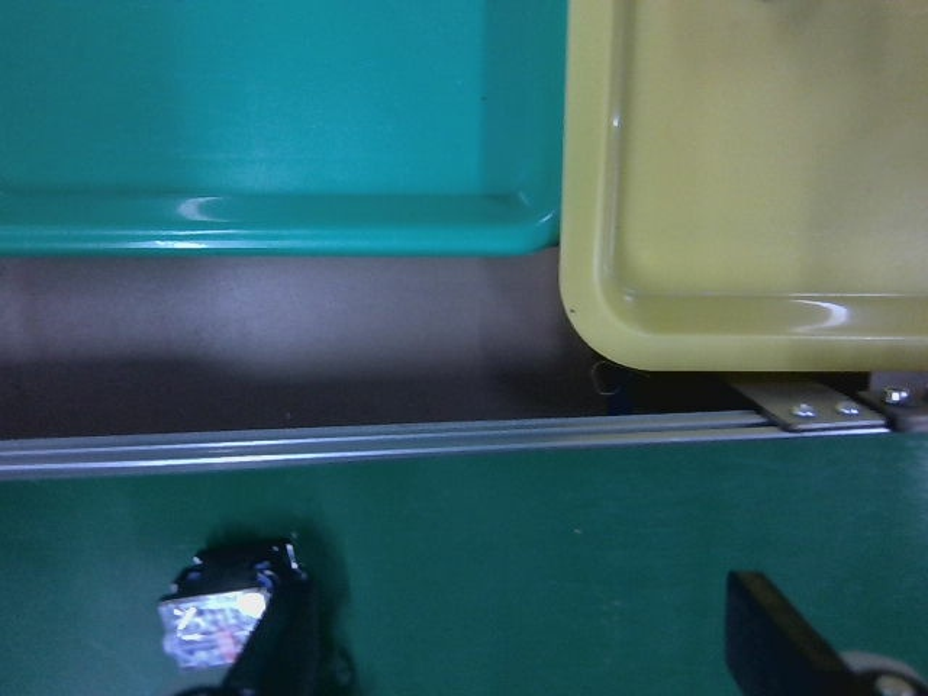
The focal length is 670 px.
Which lateral direction decreases the gripper's distance from the yellow tray at x=746, y=225?
[A] left
[B] right
[B] right
In the frame, is the yellow tray at x=746, y=225 to the right or to the left of the green tray at x=208, y=126?
[A] right
[B] left
[A] right
Does pushing the gripper 50 millimetres ahead make its fingertips overshoot the yellow tray at x=746, y=225?
[A] No
[B] Yes
[A] No
